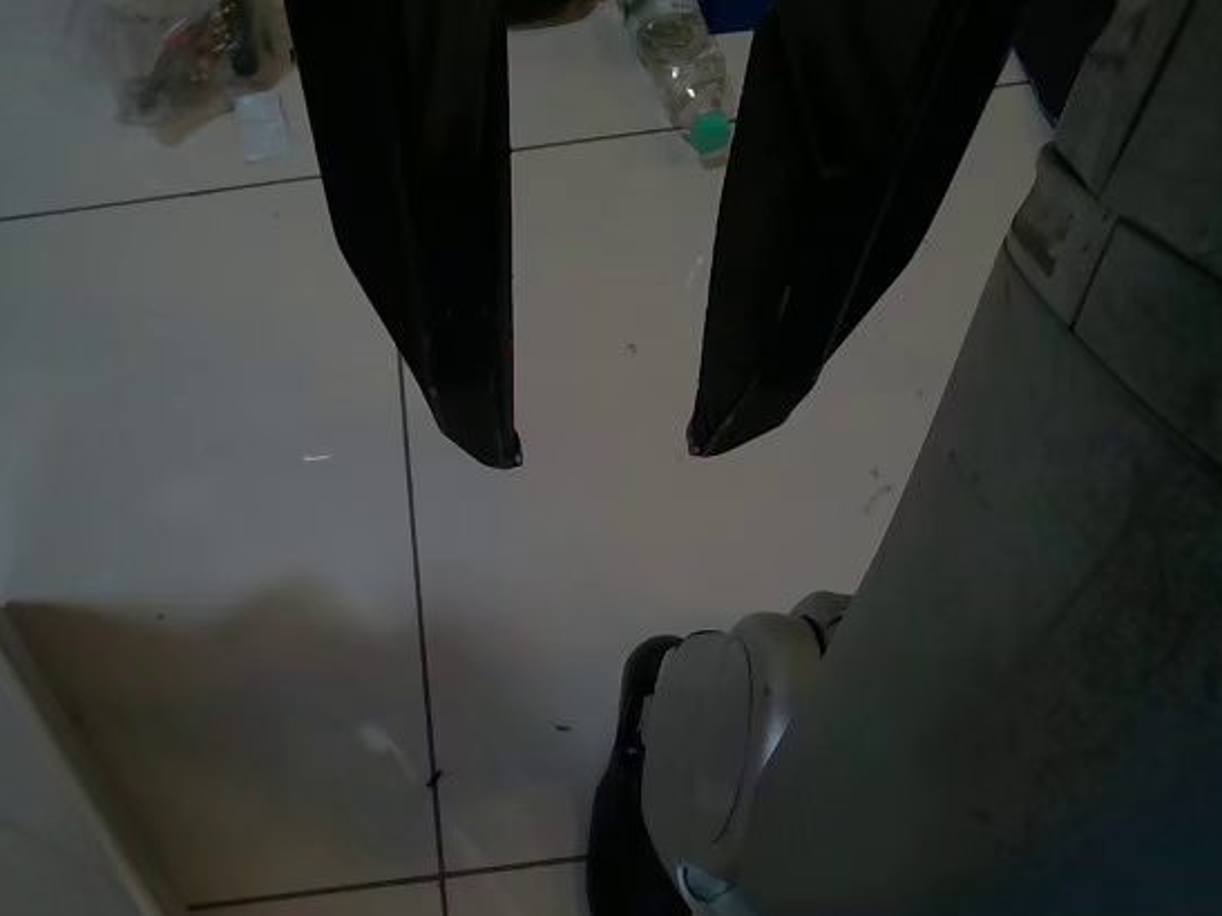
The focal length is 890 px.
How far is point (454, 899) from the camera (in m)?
0.57
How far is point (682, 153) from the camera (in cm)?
71.2
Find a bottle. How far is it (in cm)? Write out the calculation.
Pixel: (680, 54)
Opposite edges: (655, 89), (721, 57)
Size in the image = sqrt((721 - 655)**2 + (89 - 57)**2) = 73 px
Actual size ~ 5.8 cm
Distance = focal length * actual size / size in the image = 890 * 5.8 / 73 = 70.7 cm
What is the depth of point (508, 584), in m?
0.63
